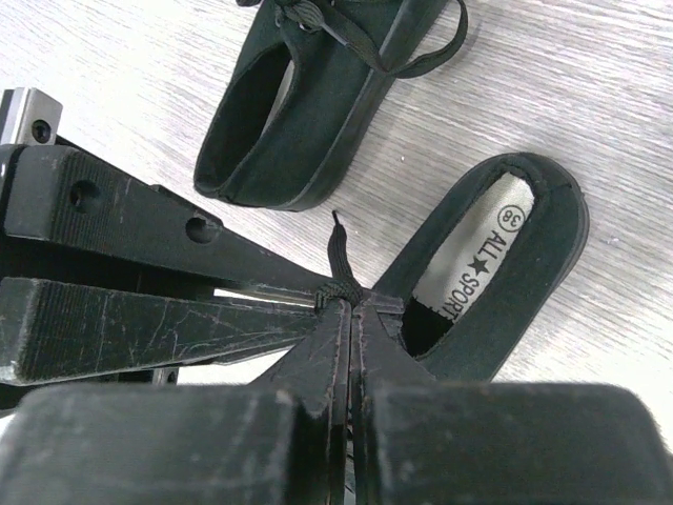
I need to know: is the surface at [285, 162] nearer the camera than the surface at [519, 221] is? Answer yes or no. no
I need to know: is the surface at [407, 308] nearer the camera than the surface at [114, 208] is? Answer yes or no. no
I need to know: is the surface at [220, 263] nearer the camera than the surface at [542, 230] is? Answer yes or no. yes
